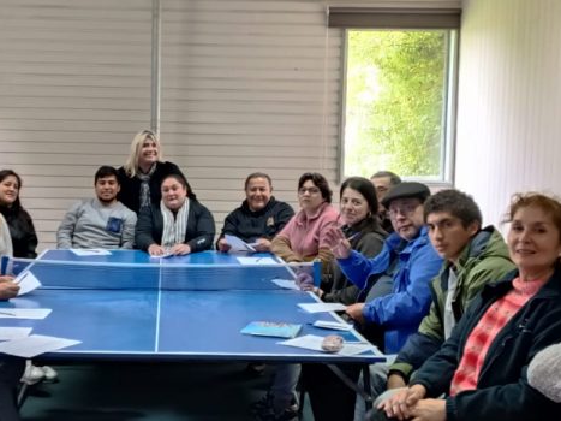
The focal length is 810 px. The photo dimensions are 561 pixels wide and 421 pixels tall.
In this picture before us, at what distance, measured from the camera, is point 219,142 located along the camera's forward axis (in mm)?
7554

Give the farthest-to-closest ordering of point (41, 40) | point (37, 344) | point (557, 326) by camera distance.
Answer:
point (41, 40) → point (37, 344) → point (557, 326)

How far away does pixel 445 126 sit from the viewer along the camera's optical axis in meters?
7.82

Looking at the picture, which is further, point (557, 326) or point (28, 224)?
point (28, 224)

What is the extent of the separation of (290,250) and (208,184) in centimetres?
215

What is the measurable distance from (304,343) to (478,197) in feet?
13.9

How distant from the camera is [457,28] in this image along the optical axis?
759 cm

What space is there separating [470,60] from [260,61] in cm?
185

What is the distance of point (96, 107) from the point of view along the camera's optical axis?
289 inches

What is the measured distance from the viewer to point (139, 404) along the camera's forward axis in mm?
4463

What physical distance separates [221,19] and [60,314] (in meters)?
4.41

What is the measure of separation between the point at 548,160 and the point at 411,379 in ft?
10.3

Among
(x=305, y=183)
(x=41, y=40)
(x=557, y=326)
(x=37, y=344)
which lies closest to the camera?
(x=557, y=326)

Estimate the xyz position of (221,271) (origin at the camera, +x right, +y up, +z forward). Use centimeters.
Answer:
(-34, -34, 457)

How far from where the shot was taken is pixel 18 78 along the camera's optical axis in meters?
7.19

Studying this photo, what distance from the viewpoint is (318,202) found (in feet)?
18.4

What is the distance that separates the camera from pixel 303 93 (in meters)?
7.56

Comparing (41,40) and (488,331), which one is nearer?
(488,331)

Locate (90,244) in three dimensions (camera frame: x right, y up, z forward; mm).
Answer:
(-1474, -267, 6153)

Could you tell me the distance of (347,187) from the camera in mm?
4842

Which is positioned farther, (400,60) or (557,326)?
(400,60)

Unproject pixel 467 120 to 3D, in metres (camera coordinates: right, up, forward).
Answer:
(1.64, 0.79, 7.38)

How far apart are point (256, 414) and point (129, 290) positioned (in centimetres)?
96
